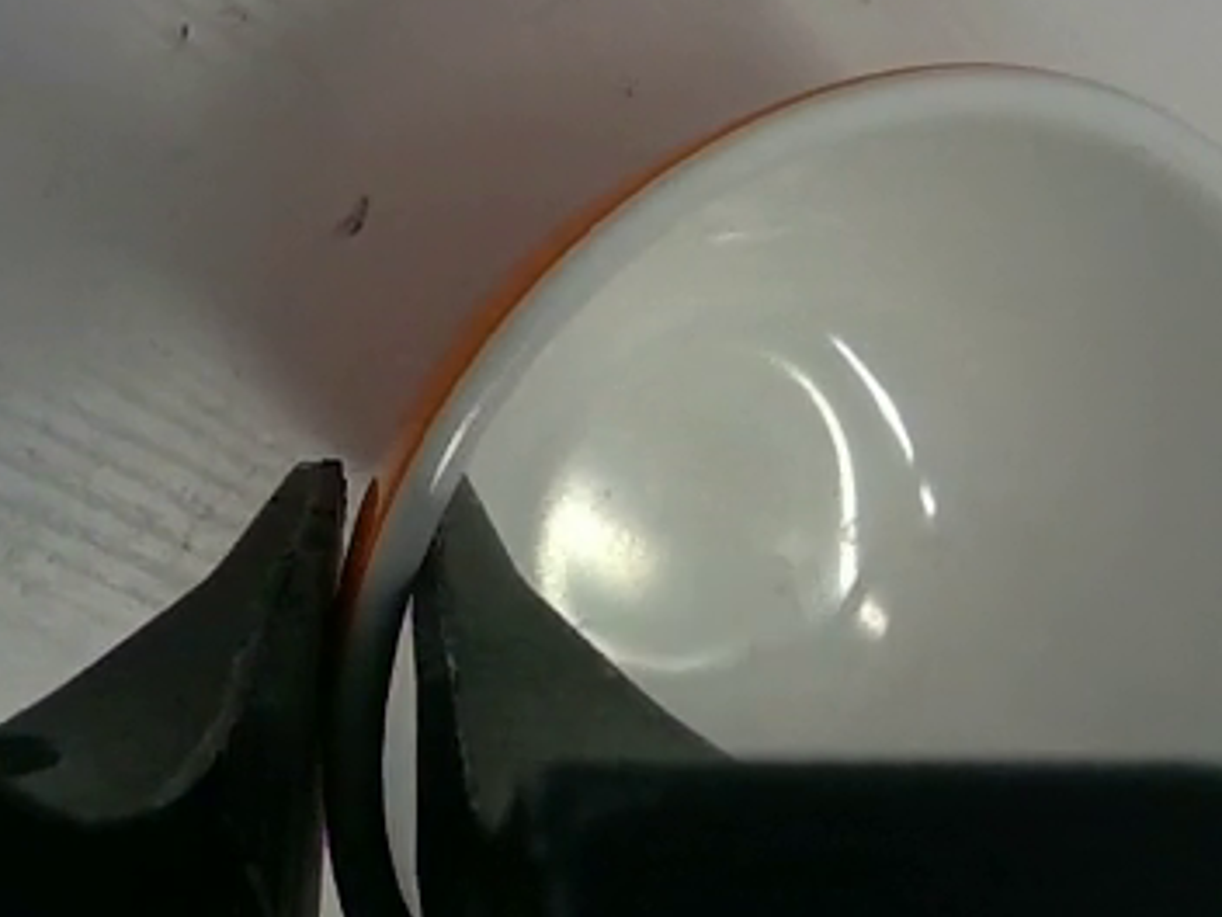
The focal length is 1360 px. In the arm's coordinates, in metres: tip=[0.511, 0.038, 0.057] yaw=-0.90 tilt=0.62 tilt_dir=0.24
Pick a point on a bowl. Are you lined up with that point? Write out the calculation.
Bowl: pixel (921, 428)
Where the gripper would land if lowered straight down: (293, 435)
Gap right in the picture: about 0.076 m
Gap up in the picture: about 0.005 m
Picture right, in the arm's axes = (cos(yaw), sin(yaw)) = (cos(-0.90), sin(-0.90)) = (0.622, -0.783)
Picture up, in the arm's axes = (-sin(yaw), cos(yaw)) = (0.783, 0.622)
Move = gap right * picture right + gap up * picture up = 0.076 * (0.622, -0.783) + 0.005 * (0.783, 0.622) = (0.051, -0.056) m
New position = tip + move = (0.511, 0.038) + (0.051, -0.056) = (0.562, -0.018) m
Distance to move = sqrt(0.051^2 + (-0.056)^2) = 0.076 m
Lined up (within 0.02 m)? 0.076 >= 0.02, so no
